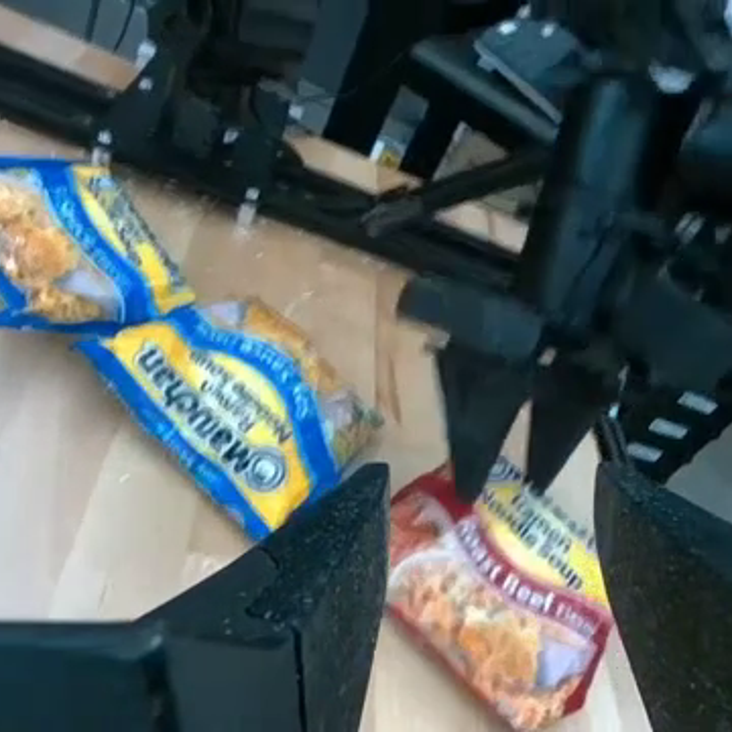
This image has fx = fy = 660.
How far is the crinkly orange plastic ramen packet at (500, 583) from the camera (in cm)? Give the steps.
Physical span ~ 13.2 cm
Edge pixels: (401, 491), (594, 671)
Span in the image = sqrt((594 - 401)**2 + (671 - 491)**2) = 264 px
Distance = focal length * physical span / span in the image = 660 * 13.2 / 264 = 33.0 cm
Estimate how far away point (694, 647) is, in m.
0.073
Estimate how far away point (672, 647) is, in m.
0.079
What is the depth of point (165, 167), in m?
0.488
